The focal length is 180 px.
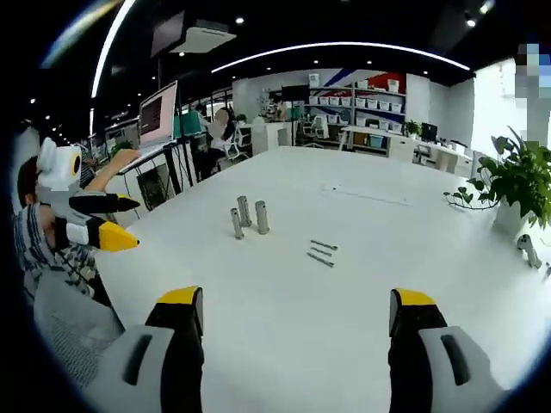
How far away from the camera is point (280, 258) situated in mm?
310

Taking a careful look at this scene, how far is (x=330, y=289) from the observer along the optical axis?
0.24 meters

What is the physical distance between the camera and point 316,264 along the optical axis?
0.28 meters

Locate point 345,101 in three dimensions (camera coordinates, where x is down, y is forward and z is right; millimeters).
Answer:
(-2779, 3853, 1505)

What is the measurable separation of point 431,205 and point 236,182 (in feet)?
2.24

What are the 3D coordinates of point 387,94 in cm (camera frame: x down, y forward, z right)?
(-293.8, 337.4, 256.3)

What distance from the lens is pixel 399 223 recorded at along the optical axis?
0.34 m

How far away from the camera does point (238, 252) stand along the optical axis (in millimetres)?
333

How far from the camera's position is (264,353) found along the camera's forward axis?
0.16 meters

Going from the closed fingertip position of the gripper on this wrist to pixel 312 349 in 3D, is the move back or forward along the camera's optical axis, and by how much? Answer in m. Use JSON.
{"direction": "forward", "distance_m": 0.037}

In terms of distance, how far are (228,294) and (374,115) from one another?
15.860 feet

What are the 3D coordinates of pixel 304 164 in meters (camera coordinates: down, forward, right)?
(-0.208, 0.812, 0.082)

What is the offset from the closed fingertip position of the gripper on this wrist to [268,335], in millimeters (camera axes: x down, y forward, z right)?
(93, 59, -27)

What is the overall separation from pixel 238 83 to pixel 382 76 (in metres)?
4.30

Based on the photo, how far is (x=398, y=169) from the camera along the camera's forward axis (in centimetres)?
64.7

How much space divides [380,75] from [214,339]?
542.6 cm

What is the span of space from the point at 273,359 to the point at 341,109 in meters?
4.95

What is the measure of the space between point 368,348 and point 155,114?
2.987 ft

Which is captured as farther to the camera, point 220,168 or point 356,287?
point 220,168

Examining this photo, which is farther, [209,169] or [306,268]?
[209,169]

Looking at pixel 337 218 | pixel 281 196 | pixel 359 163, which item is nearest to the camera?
pixel 337 218

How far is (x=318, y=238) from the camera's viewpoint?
0.34 m

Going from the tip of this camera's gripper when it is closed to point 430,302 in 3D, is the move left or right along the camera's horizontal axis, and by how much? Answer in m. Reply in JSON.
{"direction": "right", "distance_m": 0.103}

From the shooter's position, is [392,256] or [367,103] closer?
[392,256]

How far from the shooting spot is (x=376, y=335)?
0.16m

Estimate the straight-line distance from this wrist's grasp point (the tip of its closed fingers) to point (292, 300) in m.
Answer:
0.12

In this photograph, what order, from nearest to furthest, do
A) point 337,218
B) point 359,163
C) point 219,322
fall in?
point 219,322 → point 337,218 → point 359,163
